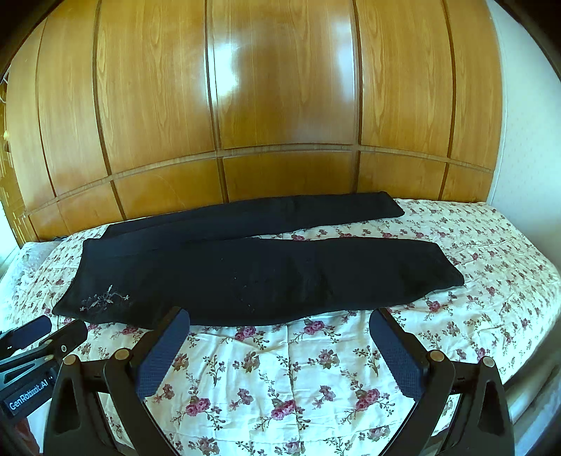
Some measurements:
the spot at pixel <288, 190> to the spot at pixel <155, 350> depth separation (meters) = 0.533
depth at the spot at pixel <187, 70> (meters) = 0.378
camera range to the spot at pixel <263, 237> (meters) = 0.439
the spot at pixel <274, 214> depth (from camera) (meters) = 0.468
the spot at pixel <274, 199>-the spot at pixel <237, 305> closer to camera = spot at pixel <237, 305>
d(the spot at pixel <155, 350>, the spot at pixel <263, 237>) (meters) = 0.374
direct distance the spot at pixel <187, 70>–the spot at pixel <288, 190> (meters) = 0.451
